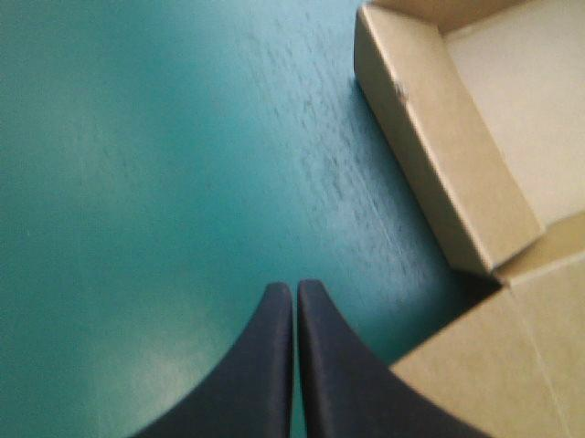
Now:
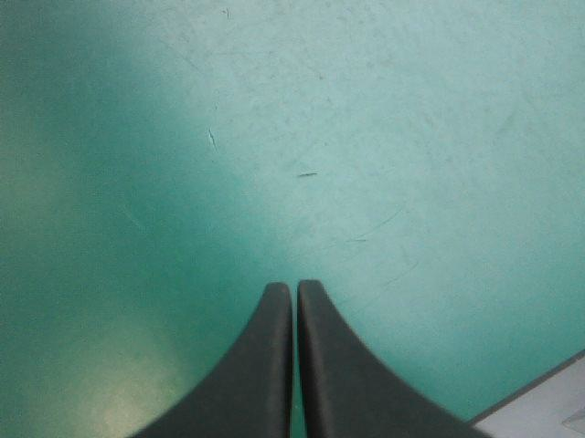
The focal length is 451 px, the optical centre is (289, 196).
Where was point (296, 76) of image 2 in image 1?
hidden
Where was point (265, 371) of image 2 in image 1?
on the gripper
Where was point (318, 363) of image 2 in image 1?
on the gripper
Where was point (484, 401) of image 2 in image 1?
out of view
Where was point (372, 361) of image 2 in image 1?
on the gripper
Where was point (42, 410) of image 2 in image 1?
out of view
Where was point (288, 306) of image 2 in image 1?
on the gripper
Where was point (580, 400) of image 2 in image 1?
out of view
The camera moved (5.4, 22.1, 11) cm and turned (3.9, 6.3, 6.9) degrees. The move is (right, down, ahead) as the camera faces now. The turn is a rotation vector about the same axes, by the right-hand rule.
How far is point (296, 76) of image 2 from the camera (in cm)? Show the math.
Match in image 1: hidden, so can't triangulate
Depth by eye ≈ 21.7 cm
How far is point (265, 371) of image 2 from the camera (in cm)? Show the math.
Match in image 1: it moves with the camera, so can't triangulate
Depth by eye ≈ 7.6 cm
